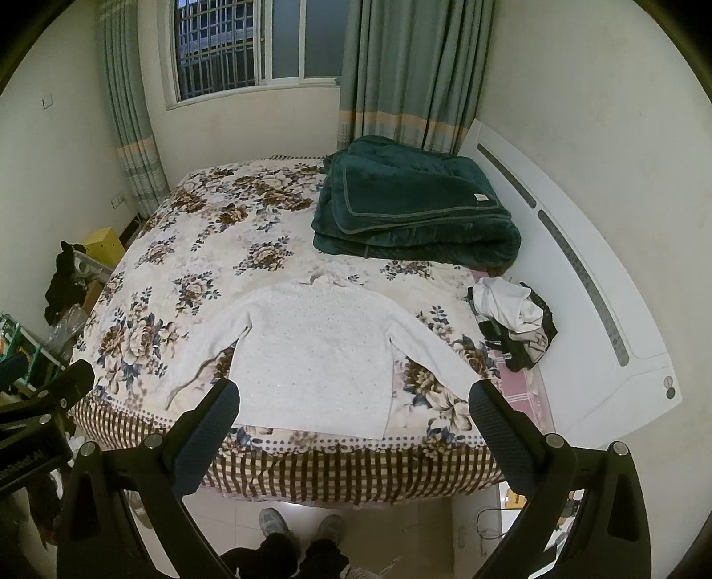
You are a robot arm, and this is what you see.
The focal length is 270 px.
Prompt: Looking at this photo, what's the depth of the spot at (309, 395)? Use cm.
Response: Somewhere near 70.5 centimetres.

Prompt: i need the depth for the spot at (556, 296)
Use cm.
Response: Roughly 77.1 centimetres from the viewpoint.

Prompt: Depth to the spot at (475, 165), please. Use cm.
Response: Close to 124.4 centimetres.

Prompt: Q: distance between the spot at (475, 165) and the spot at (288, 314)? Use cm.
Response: roughly 122.2 centimetres

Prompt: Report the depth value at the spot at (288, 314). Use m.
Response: It's roughly 0.864 metres from the lens.

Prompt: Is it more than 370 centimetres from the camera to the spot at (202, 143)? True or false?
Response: false

